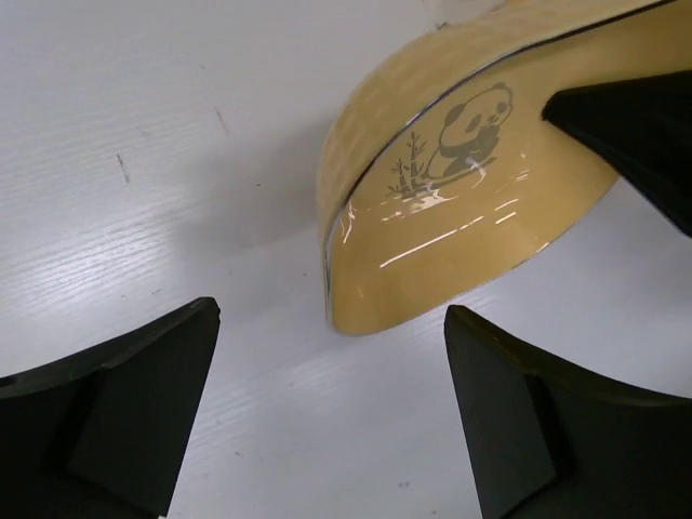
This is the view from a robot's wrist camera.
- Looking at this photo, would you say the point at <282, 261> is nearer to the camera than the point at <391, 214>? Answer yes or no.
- No
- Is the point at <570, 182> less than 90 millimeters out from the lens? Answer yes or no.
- No
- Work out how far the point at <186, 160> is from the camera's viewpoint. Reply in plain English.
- In this image, the depth of the point at <186, 160> is roughly 256 millimeters.
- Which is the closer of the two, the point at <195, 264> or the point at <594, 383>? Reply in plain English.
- In the depth comparison of the point at <195, 264> and the point at <594, 383>, the closer one is the point at <594, 383>.
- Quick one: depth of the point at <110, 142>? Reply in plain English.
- The point at <110, 142> has a depth from the camera of 243 millimeters.
